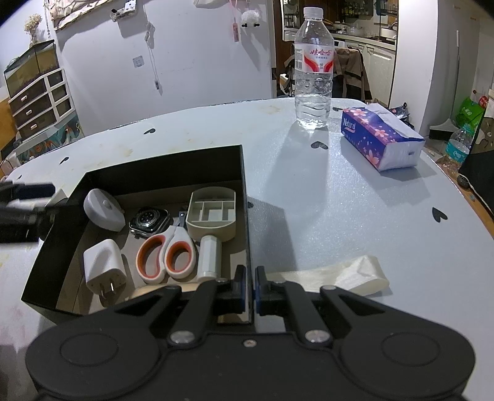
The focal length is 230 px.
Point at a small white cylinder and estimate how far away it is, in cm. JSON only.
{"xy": [210, 252], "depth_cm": 19.2}
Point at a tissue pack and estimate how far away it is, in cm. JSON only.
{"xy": [383, 138], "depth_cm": 25.5}
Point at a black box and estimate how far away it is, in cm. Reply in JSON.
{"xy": [218, 169], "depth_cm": 23.8}
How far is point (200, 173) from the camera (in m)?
0.24
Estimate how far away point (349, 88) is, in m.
1.03
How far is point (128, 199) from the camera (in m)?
0.26
